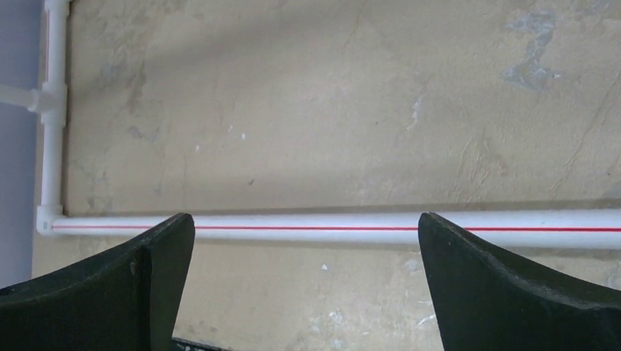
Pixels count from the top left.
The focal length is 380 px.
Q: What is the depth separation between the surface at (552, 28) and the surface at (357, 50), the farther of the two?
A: about 0.080 meters
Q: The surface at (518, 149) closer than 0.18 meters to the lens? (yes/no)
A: no
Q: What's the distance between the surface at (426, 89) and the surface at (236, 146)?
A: about 0.207 meters
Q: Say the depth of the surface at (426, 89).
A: about 0.313 meters
